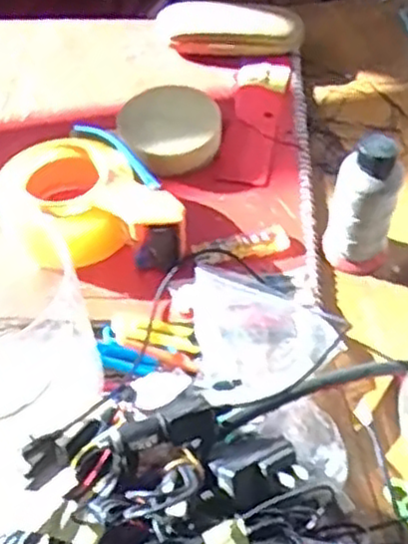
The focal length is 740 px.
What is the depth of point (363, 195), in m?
0.585
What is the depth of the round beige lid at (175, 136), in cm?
72.1
